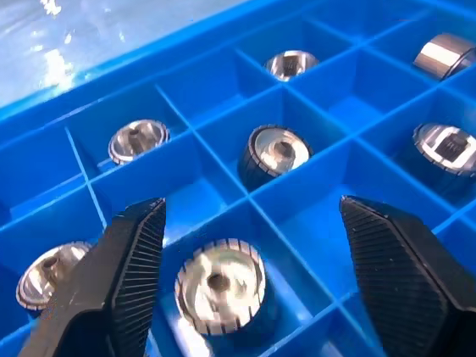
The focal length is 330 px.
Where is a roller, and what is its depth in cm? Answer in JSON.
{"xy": [220, 286], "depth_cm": 12.9}
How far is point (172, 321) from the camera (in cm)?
14.4
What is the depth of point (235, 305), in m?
0.124
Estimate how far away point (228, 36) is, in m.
0.196
